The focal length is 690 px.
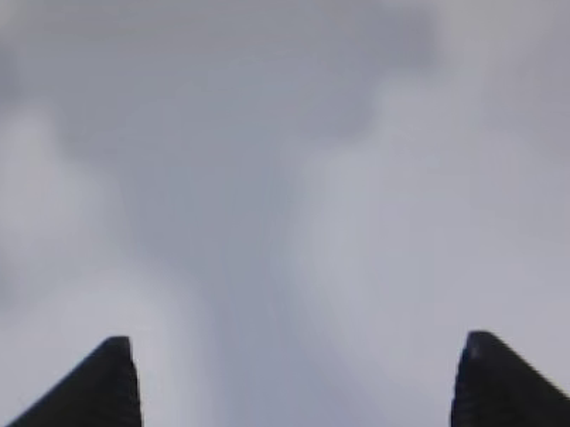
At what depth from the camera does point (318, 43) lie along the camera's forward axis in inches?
9.84

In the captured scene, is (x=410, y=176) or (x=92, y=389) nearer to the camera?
(x=92, y=389)

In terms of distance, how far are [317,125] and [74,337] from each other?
0.116 meters

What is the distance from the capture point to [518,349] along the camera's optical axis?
0.909ft

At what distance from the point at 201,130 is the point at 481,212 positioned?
0.366ft

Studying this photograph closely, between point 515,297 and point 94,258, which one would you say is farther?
point 515,297

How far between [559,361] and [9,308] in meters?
0.212

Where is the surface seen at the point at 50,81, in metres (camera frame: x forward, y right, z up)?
(0.238, -0.079, 0.045)

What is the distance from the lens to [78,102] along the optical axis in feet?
0.788

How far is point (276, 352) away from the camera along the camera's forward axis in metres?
0.262

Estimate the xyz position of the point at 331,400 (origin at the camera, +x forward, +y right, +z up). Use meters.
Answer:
(0.268, 0.018, -0.072)

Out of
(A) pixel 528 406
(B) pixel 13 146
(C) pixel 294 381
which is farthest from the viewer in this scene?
(C) pixel 294 381

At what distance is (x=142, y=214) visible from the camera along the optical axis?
0.248 m

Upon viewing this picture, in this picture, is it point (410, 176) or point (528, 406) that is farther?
point (410, 176)

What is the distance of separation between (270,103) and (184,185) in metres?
0.043

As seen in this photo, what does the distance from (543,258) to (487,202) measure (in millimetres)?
33

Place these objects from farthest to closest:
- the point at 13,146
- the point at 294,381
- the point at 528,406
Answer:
the point at 294,381
the point at 13,146
the point at 528,406

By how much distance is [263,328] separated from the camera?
0.260 meters

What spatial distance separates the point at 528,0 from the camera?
0.851 ft

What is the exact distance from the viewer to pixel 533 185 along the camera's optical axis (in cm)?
26.9

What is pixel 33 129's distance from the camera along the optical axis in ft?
0.784

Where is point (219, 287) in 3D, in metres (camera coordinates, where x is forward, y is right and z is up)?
(0.255, -0.024, -0.027)

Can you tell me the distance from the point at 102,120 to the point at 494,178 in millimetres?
147
